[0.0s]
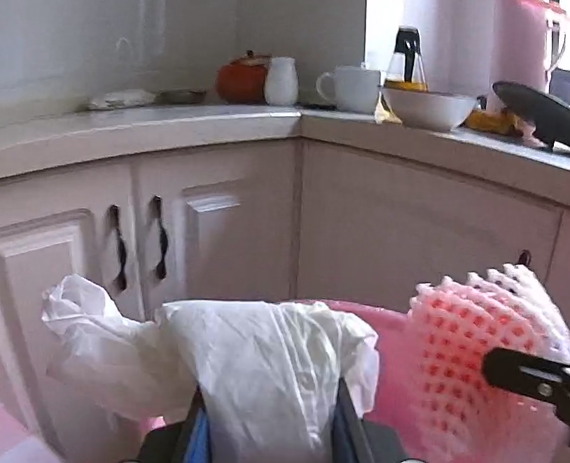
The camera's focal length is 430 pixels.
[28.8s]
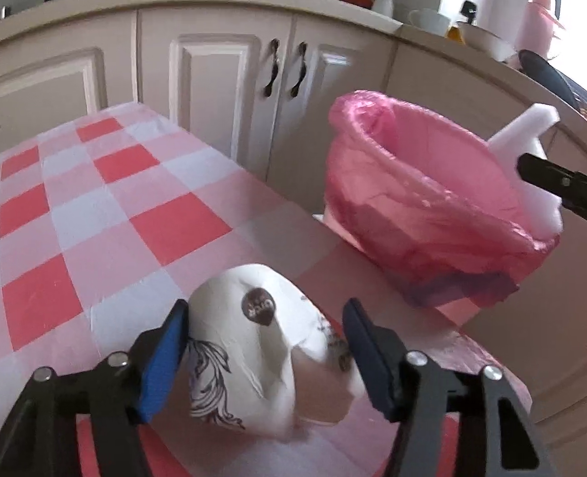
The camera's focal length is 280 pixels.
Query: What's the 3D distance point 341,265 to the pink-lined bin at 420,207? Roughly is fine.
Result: 7 cm
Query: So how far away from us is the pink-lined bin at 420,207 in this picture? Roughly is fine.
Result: 15 cm
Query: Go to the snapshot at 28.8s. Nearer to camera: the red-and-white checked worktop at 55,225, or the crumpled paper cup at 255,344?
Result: The crumpled paper cup
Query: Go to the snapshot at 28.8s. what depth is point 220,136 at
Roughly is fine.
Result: 56 cm
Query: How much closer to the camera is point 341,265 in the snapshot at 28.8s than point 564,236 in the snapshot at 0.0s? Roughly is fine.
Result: 23 cm
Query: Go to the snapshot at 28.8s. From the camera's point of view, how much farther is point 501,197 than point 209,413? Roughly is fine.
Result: 19 cm
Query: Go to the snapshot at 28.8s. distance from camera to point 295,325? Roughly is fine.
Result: 10 cm
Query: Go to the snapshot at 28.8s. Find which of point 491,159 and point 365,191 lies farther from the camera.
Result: Point 491,159
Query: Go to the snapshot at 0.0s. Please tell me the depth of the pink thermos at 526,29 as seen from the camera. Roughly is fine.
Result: 69 cm
